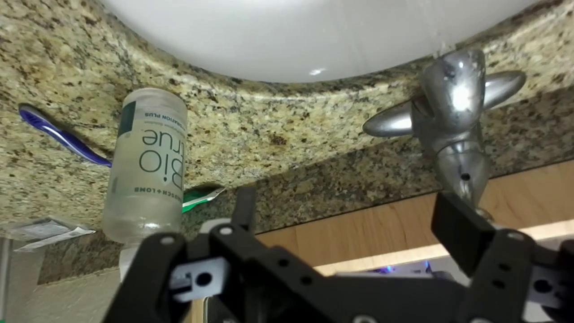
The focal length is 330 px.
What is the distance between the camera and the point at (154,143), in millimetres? 276 mm
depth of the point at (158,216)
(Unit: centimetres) 25.8 cm
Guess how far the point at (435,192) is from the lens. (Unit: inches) 14.6 in
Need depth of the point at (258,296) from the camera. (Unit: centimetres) 9.6 cm
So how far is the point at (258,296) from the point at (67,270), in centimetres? 65.3 cm
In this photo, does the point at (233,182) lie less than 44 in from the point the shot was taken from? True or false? true
